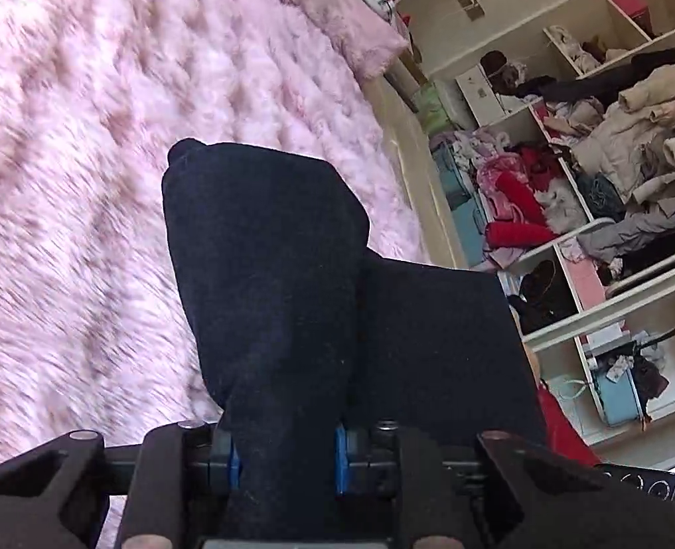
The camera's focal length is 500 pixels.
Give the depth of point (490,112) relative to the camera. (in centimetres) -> About 236.9 centimetres
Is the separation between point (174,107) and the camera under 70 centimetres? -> Yes
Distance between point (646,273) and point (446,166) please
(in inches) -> About 42.0 inches
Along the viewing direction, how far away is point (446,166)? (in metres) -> About 2.269 metres
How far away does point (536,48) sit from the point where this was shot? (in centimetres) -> About 241.7 centimetres
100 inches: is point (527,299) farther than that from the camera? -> No
